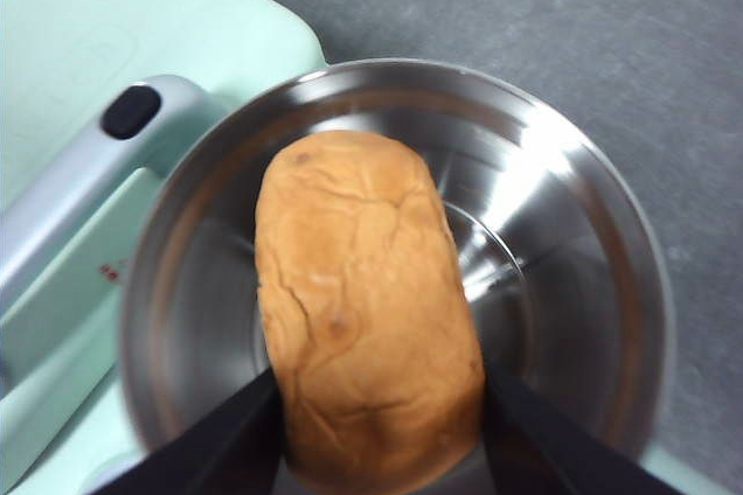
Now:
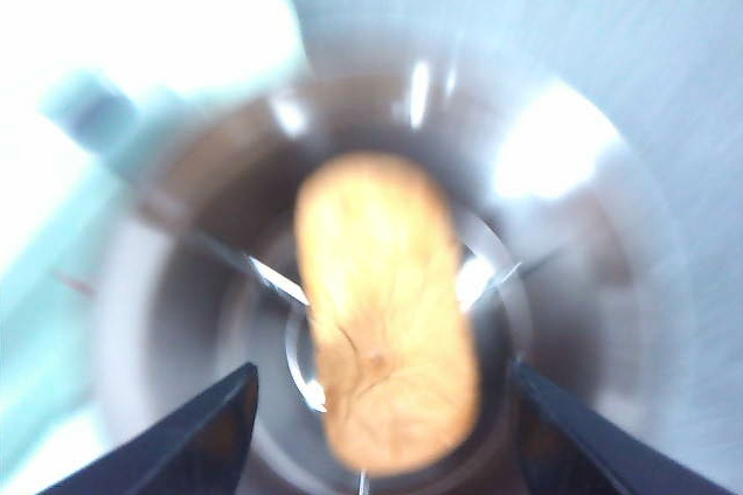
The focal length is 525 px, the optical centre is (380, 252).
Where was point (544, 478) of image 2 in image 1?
on the gripper
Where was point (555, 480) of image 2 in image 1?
on the gripper
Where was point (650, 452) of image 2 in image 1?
on the gripper
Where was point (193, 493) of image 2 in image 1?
on the gripper
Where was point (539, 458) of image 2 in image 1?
on the gripper
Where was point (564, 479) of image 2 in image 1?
on the gripper
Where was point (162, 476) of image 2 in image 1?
on the gripper
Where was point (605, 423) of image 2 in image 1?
on the gripper
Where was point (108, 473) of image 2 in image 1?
on the gripper
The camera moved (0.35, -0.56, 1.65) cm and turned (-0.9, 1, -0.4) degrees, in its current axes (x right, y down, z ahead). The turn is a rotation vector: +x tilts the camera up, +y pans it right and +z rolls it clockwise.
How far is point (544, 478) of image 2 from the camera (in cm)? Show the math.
Same point in image 1: it moves with the camera, so can't triangulate
Depth by eye ≈ 9.9 cm
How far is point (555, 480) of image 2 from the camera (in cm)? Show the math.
Same point in image 1: it moves with the camera, so can't triangulate
Depth by eye ≈ 9.5 cm
